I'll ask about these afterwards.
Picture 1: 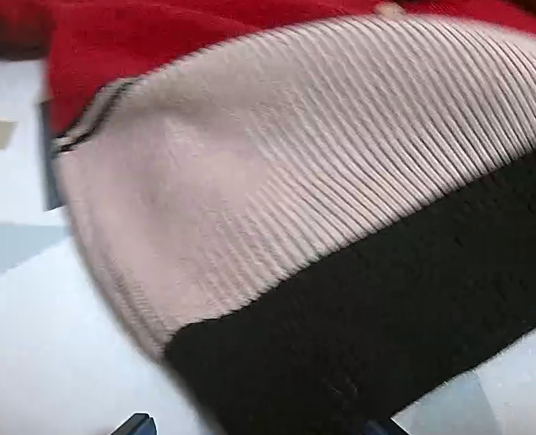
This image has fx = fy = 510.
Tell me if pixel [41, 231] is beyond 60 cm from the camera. No.
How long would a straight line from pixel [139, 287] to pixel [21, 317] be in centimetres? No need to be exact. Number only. 6
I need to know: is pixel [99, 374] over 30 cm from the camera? No.
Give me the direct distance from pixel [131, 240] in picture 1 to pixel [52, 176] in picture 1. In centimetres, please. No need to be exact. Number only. 9
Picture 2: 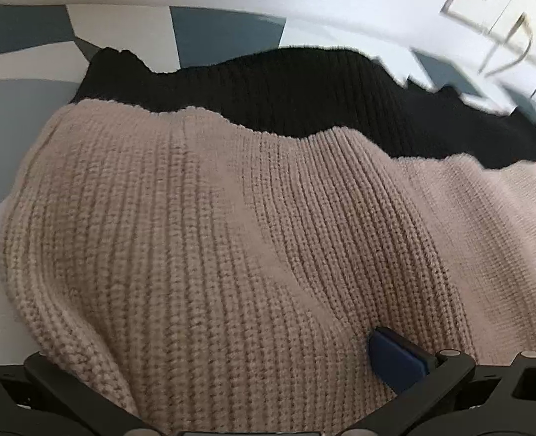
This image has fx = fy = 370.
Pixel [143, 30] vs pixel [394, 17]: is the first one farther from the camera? No.
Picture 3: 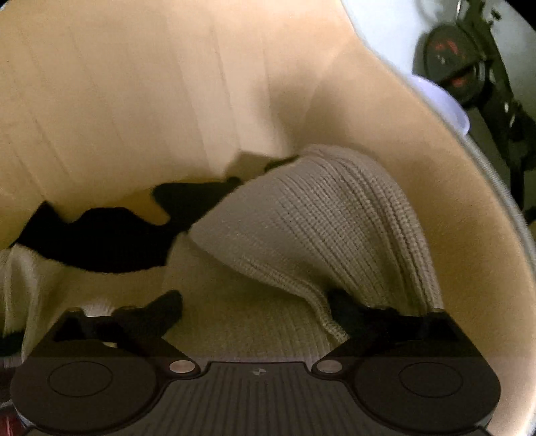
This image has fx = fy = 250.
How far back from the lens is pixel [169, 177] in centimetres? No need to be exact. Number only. 29
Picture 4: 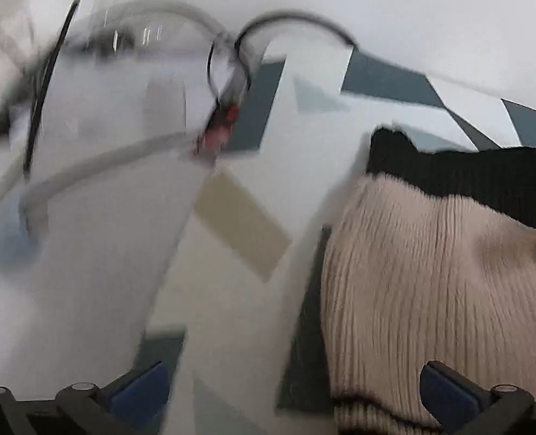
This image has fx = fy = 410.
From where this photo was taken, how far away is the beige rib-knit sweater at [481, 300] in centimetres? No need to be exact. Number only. 22
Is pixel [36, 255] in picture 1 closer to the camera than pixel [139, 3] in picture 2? Yes.
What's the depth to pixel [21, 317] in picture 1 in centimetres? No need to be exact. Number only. 22
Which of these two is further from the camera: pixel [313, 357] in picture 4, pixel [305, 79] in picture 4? pixel [305, 79] in picture 4
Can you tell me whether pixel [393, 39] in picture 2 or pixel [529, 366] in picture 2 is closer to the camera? pixel [529, 366] in picture 2
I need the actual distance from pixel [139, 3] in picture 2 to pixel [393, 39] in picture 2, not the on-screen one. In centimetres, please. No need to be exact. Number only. 30
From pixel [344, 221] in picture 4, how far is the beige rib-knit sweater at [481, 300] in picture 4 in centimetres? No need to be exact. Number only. 10
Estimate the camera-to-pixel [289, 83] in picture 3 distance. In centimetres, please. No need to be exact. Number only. 23
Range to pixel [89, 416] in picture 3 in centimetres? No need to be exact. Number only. 3
